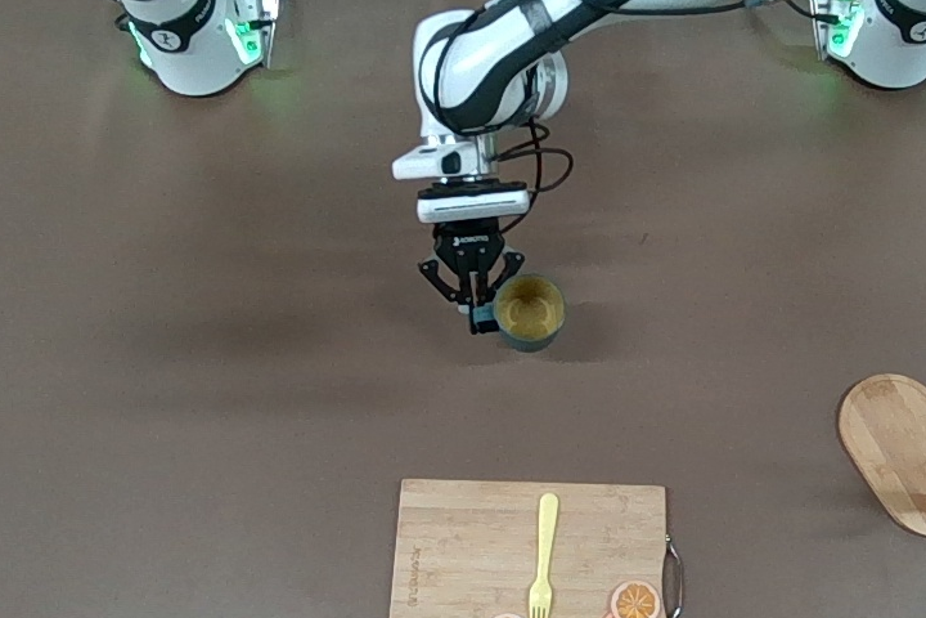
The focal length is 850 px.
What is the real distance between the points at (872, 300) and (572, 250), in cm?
41.5
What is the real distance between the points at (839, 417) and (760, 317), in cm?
16.8
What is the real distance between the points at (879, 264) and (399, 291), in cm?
66.6
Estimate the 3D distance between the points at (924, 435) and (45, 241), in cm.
122.8
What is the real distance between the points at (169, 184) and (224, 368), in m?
0.31
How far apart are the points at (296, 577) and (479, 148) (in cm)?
56.2
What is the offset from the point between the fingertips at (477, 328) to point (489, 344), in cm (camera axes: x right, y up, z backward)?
0.8, -1.8, -10.3
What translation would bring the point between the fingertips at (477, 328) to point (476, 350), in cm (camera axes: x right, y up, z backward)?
-0.9, -2.7, -10.1
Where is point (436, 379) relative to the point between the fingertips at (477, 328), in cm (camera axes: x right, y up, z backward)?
-6.1, -6.5, -8.6
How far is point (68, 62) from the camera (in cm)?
131.8
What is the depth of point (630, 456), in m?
1.08
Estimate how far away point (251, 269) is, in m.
1.19
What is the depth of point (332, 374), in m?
1.13
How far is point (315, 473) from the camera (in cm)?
108.5
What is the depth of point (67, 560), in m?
1.05
